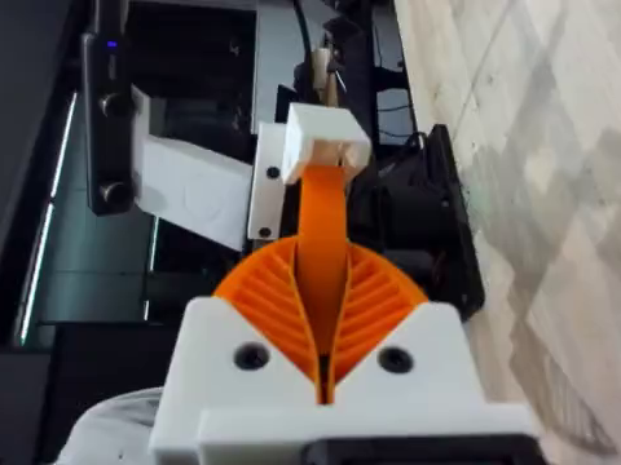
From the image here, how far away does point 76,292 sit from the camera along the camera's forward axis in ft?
12.690

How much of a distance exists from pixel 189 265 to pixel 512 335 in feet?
12.897

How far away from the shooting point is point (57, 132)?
2.536 meters

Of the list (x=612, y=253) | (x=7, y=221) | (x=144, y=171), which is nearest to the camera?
(x=612, y=253)

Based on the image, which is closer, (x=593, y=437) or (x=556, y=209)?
(x=593, y=437)

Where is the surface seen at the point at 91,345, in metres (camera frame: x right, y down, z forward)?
(-0.781, 0.404, 1.689)

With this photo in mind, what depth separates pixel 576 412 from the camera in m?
0.281

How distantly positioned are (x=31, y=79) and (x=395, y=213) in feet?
8.504

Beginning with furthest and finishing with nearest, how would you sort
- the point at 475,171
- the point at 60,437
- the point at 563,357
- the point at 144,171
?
the point at 60,437
the point at 475,171
the point at 144,171
the point at 563,357

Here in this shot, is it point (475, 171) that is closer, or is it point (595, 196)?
point (595, 196)

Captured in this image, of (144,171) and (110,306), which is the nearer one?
(144,171)

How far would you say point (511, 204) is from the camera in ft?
1.179

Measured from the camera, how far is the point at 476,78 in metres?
0.422

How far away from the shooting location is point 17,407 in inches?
75.03

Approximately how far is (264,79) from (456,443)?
291.3 cm

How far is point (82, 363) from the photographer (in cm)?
167.1

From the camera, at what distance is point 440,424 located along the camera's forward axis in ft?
0.336

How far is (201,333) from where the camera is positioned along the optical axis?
0.130 m

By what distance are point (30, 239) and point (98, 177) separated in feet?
7.775

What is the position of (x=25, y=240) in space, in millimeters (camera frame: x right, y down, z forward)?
(-1399, 41, 2316)

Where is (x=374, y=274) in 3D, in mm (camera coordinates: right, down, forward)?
(23, 15, 171)

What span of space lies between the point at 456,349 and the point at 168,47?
3149 mm

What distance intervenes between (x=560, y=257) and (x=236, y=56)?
294.6 centimetres
